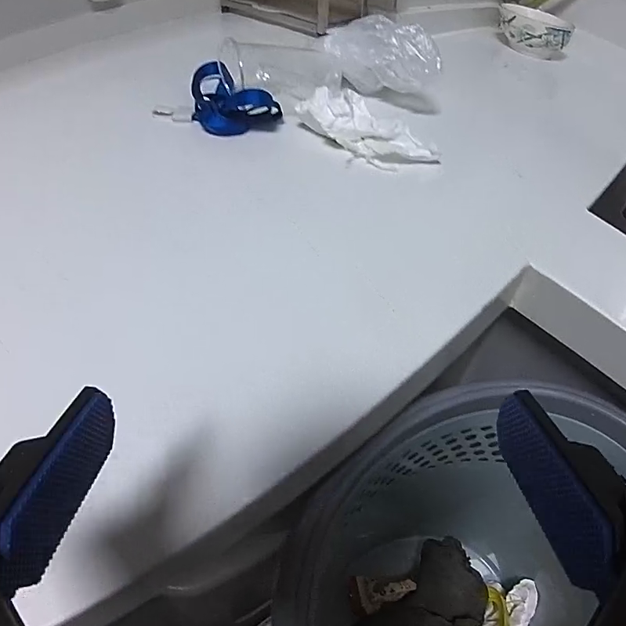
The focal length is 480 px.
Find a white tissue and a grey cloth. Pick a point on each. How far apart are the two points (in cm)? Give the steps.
White tissue: pixel (338, 116), depth ≈ 33.0 cm
Grey cloth: pixel (447, 601), depth ≈ 33.6 cm
Gap across the image ≈ 41.9 cm
Depth gap = 33.6 - 33.0 = 0.6 cm
Total distance = √(gap across the image² + depth gap²) = √(41.9² + 0.6²) = 41.9 cm
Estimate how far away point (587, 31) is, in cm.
63.2
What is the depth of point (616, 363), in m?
0.235
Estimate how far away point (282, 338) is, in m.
0.213
